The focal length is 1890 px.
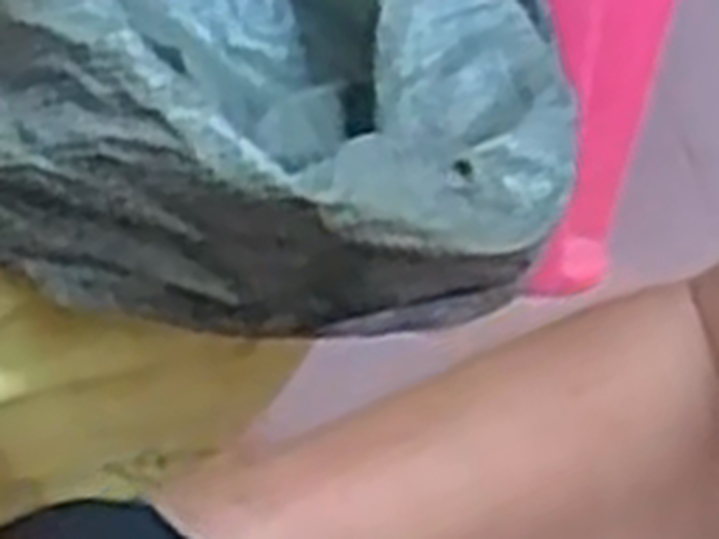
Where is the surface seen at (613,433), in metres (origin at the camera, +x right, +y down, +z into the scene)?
(0.048, 0.032, 0.375)

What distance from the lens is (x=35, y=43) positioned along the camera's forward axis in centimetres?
62.7

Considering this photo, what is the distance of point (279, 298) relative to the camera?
690 millimetres

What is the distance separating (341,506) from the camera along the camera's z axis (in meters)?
0.35

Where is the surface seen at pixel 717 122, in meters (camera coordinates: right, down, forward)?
(0.359, -0.151, 1.980)

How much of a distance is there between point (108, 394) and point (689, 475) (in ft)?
1.21

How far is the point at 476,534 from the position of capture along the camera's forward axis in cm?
35.9

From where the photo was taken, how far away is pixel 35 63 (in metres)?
0.63

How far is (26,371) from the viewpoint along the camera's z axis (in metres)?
0.69

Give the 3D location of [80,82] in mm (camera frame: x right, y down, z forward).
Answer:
(-93, -62, 623)

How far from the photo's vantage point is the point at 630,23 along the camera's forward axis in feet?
3.89

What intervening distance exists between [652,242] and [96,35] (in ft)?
4.62

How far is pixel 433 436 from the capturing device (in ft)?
1.20

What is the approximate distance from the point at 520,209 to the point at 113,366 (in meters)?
0.16

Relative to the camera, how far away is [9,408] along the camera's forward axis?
0.70m

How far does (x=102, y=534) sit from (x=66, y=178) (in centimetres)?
33.5
